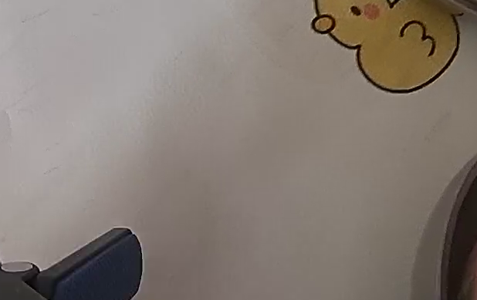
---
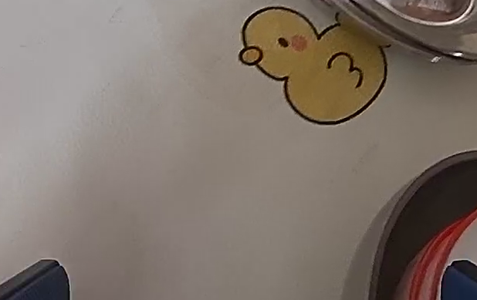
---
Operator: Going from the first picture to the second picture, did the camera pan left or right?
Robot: right
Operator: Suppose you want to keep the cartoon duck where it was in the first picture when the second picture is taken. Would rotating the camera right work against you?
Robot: yes
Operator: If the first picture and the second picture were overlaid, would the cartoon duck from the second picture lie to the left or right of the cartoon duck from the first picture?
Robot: left
